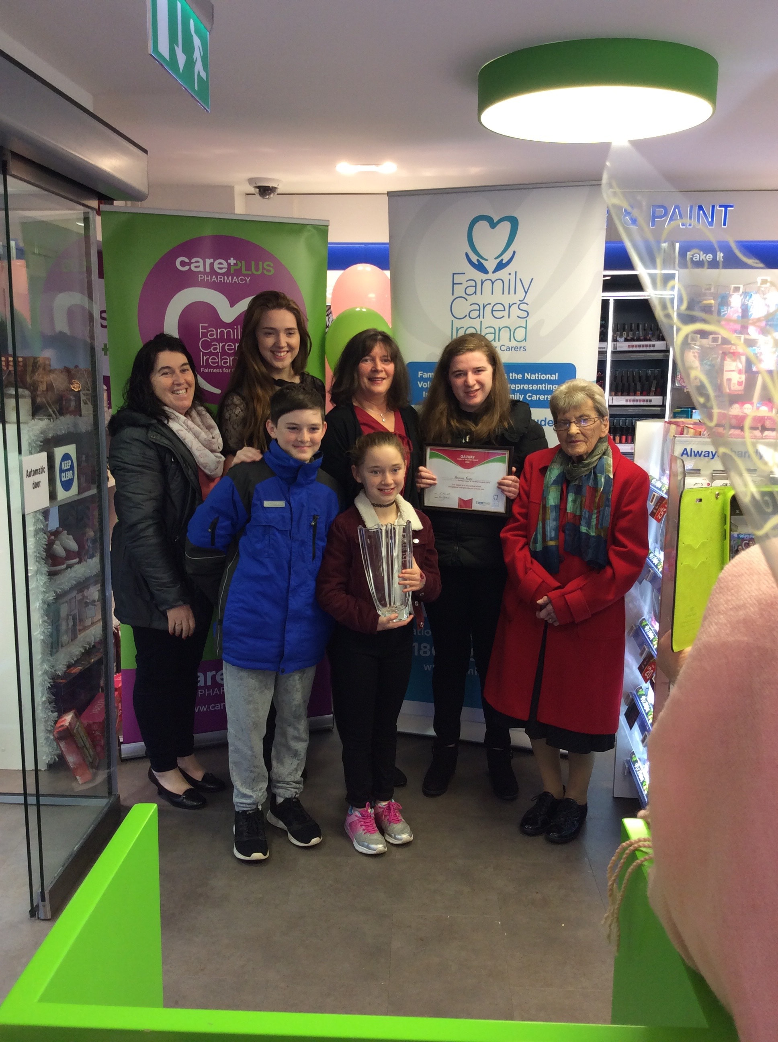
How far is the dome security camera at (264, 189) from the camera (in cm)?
534.0
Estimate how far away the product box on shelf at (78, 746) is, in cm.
291.0
